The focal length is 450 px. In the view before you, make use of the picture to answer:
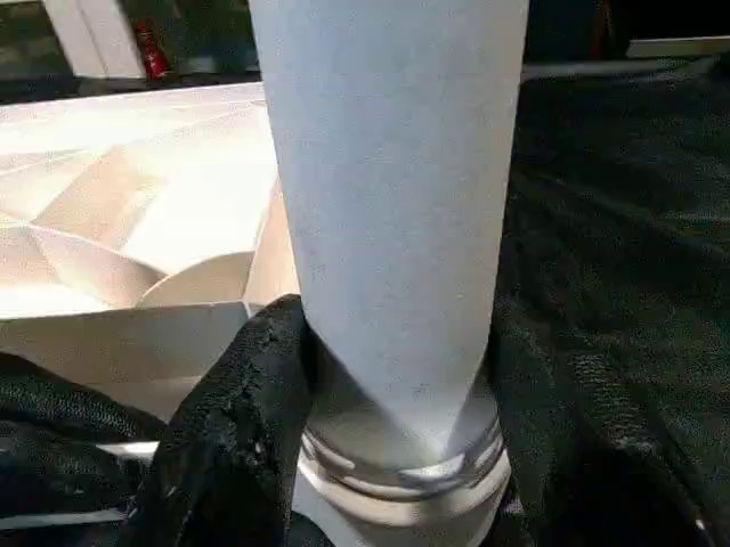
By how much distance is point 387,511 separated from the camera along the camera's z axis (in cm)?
8.4

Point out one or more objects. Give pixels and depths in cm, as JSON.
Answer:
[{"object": "socket collar", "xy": [399, 473], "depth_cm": 8.2}]

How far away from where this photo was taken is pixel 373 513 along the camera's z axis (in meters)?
0.084
